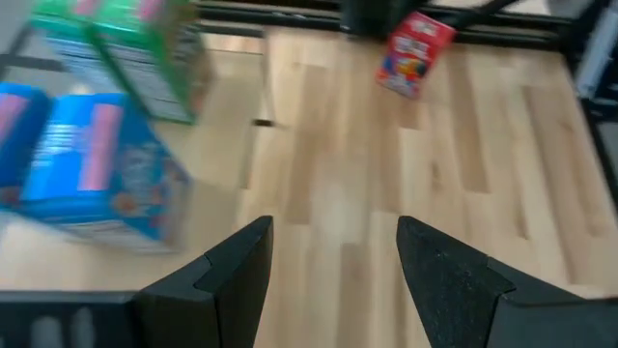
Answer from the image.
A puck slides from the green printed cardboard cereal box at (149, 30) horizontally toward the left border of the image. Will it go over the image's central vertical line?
no
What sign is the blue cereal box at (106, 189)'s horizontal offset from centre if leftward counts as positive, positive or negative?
positive
